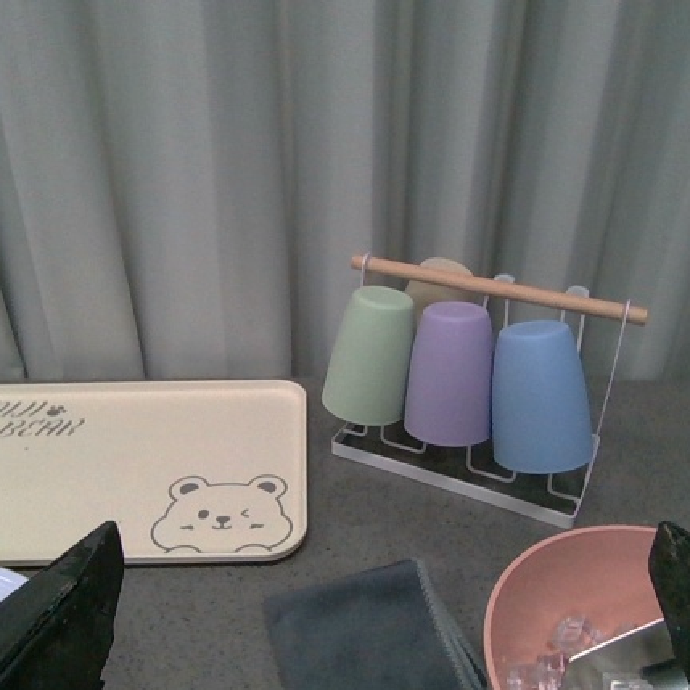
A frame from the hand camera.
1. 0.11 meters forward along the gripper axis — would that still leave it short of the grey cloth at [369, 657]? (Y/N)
Y
